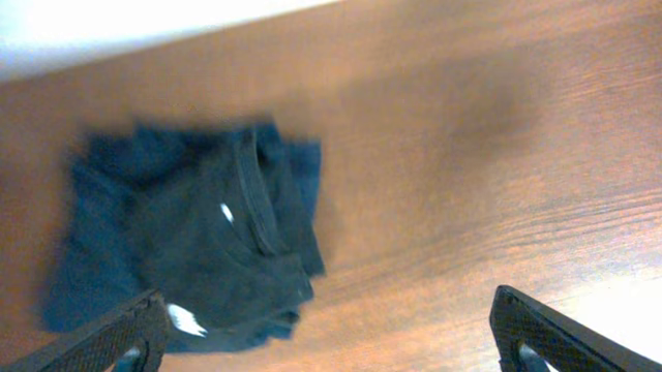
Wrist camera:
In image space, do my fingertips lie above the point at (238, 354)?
Yes.

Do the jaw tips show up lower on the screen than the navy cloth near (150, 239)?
Yes.

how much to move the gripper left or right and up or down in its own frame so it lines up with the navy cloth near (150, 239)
To line the gripper up with the navy cloth near (150, 239) in its own frame, it should move 18.5cm left and 12.6cm down.

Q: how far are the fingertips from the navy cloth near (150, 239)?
The separation between the fingertips and the navy cloth near (150, 239) measures 30.8cm.

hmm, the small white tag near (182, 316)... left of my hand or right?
Horizontally, the small white tag near (182, 316) is offset from the gripper to the left.

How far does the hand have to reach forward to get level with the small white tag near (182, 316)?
Projected onto the approach axis, the distance from the fingertips to the small white tag near (182, 316) comes to 17.0cm.

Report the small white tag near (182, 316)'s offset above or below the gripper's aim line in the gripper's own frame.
The up/down offset of the small white tag near (182, 316) from the tool axis, in the gripper's frame, is 19.0cm down.

